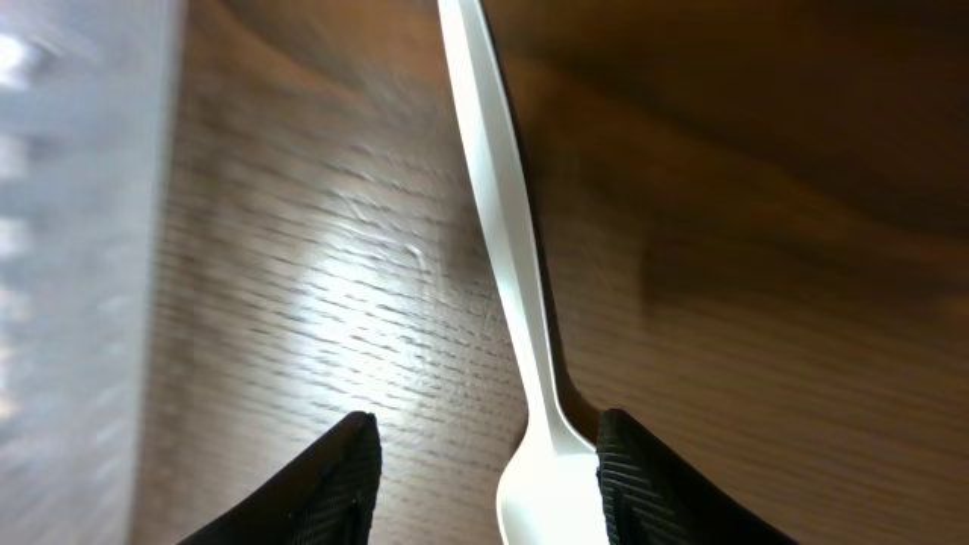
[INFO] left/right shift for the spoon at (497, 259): Right by 4 mm
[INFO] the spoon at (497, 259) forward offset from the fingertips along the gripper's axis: 36 mm
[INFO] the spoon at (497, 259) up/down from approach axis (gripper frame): Up by 25 mm
